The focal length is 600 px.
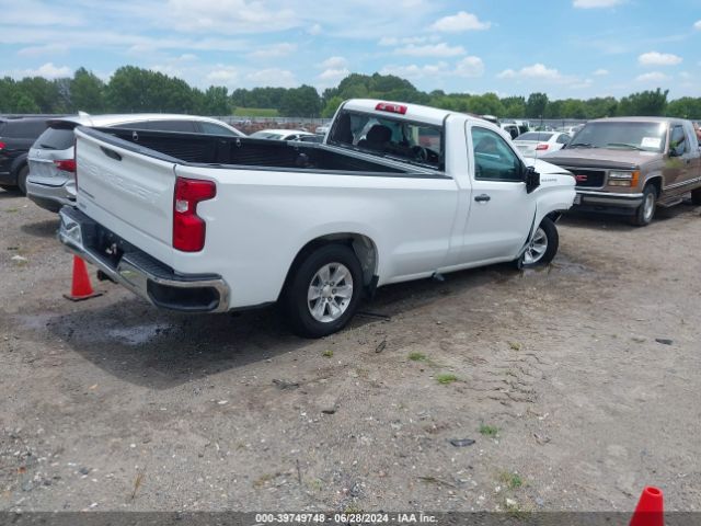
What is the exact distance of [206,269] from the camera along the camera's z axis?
3.99 m

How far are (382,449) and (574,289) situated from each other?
4.21 metres

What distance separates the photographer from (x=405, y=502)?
3061 mm

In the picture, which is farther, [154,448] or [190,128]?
[190,128]

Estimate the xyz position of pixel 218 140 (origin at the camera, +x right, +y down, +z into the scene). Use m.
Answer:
(-1.40, -1.29, 6.30)

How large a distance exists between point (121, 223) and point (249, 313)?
1.56m

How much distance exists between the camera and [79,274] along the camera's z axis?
19.2 ft

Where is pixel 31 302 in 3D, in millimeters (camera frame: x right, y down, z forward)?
(-3099, 388, 5777)

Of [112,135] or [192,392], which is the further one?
[112,135]

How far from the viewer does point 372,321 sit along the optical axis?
219 inches

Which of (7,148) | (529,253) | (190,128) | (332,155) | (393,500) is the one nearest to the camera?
(393,500)

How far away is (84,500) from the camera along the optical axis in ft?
9.80

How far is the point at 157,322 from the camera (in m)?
5.37

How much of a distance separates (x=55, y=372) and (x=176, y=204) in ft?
5.33

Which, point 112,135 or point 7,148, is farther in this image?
point 7,148

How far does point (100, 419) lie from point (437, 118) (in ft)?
13.2

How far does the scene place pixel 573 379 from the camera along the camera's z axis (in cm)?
450

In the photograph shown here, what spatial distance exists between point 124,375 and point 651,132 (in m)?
10.4

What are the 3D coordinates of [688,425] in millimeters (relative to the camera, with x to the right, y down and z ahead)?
(2213, 1065, 3898)

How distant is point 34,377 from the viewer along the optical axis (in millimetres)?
4242

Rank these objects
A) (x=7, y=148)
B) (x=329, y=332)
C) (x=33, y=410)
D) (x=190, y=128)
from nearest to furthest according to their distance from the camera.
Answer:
(x=33, y=410) < (x=329, y=332) < (x=190, y=128) < (x=7, y=148)

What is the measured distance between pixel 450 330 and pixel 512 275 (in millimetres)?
2176

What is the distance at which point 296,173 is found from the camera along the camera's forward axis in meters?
4.34
